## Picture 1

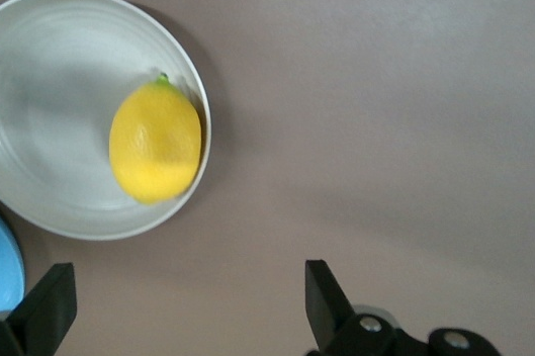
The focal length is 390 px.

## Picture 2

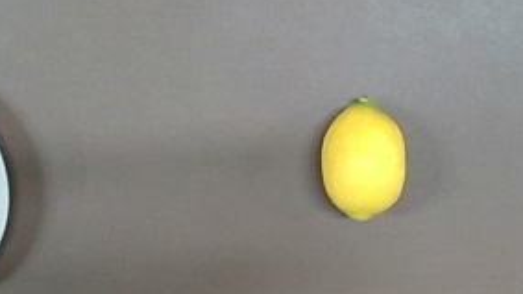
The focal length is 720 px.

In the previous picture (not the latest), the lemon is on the left.
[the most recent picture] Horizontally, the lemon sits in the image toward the right.
